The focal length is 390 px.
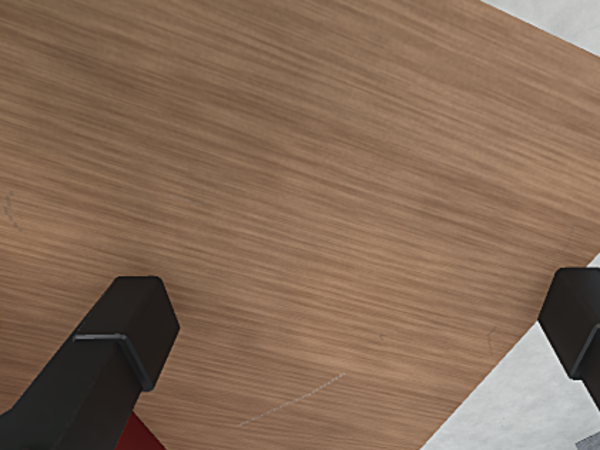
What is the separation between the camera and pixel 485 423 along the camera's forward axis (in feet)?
4.060

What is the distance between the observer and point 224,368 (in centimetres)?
11.6

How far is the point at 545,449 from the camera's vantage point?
1299 mm

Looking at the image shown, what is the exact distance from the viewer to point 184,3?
6.5cm

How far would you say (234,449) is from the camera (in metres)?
0.142

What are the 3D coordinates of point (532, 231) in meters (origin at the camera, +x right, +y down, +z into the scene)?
(0.052, 0.001, 0.080)

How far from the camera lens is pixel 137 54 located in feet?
0.232

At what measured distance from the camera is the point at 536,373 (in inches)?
42.34

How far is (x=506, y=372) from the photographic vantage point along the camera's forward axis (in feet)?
3.555

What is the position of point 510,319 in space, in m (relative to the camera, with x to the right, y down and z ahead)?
(0.056, 0.025, 0.095)

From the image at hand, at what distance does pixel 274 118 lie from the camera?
2.91 inches
